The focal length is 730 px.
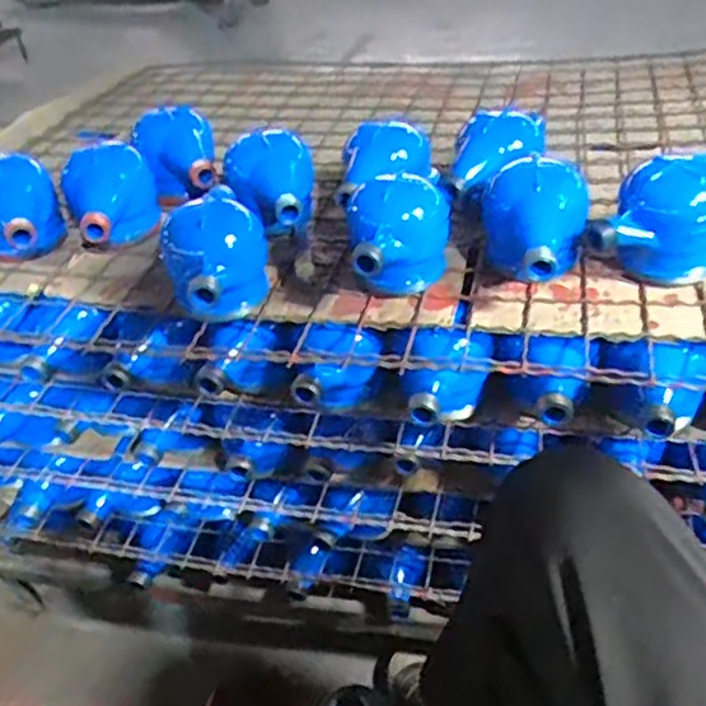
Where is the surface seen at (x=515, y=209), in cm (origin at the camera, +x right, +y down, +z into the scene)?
(12.6, -11.1, 56.7)

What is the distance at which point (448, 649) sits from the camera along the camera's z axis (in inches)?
30.81

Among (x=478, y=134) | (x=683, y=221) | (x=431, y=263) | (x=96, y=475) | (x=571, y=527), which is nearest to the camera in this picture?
(x=571, y=527)

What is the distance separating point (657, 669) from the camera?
37.9 centimetres

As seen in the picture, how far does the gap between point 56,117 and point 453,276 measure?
66.7 centimetres

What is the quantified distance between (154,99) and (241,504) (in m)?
0.616

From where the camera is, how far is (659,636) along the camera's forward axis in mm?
383

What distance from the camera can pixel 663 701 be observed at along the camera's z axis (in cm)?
37.3

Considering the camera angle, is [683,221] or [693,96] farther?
[693,96]

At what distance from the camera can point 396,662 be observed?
80.7 cm

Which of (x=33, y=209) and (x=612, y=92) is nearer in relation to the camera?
(x=33, y=209)

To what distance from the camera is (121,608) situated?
0.946 metres

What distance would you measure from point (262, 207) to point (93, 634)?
58.0cm

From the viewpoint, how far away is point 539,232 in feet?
1.875

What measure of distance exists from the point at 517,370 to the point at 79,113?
0.771 meters

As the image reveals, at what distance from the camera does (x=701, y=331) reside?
0.537 metres

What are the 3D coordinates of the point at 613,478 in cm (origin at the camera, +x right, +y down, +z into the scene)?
(15.2, 7.3, 42.7)

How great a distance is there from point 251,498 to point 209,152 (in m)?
0.359

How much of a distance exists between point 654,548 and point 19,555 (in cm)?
73.5

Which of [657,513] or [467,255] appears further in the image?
[467,255]

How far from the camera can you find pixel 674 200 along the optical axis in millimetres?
551

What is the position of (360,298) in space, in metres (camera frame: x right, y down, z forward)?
(0.006, -0.046, 0.622)

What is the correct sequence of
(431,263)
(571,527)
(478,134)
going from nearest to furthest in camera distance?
(571,527), (431,263), (478,134)
